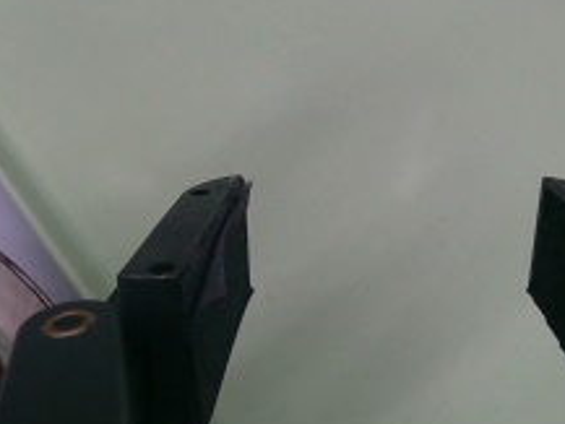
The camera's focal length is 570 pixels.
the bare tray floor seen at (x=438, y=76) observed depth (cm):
26
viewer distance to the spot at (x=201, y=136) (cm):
24
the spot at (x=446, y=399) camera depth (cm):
22
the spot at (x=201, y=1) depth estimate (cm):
26
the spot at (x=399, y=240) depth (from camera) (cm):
23
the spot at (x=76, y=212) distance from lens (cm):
23
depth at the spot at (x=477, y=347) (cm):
22
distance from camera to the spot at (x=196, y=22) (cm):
25
